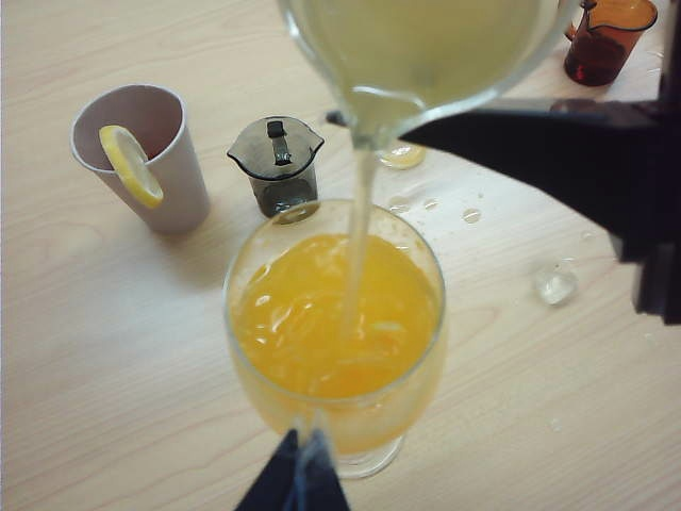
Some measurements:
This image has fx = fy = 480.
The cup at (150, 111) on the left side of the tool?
Yes.

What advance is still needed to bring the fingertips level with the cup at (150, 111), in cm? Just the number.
29

